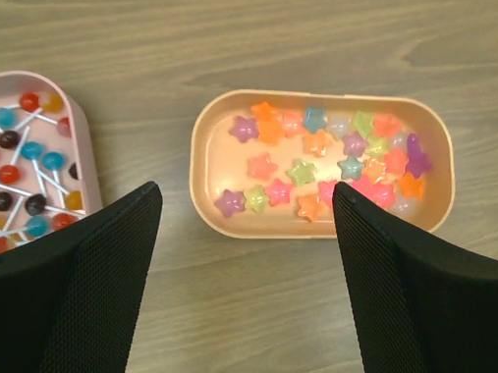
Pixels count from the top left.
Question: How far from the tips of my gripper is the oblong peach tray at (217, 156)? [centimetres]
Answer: 15.6

